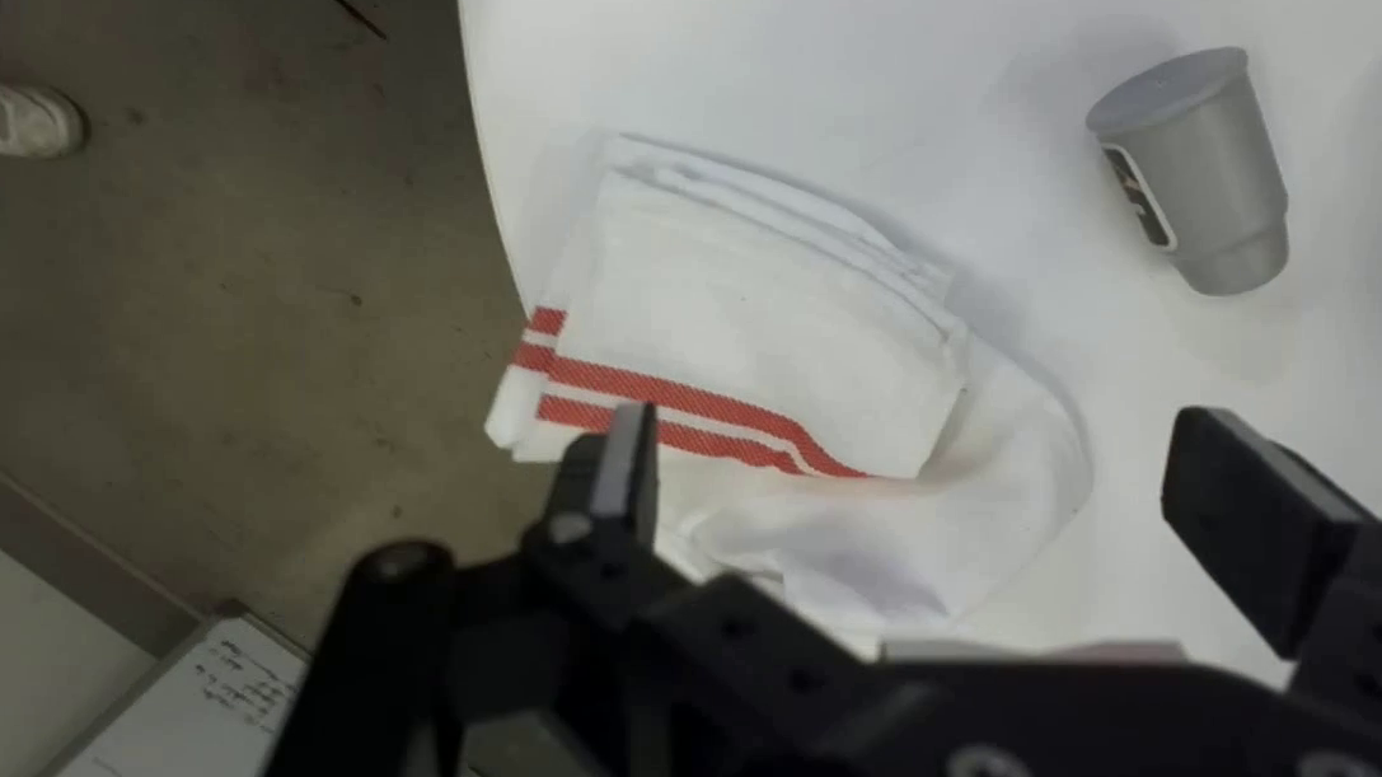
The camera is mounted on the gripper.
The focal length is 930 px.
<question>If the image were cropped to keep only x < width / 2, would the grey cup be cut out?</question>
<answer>Yes.</answer>
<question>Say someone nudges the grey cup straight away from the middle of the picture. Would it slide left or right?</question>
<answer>Right.</answer>
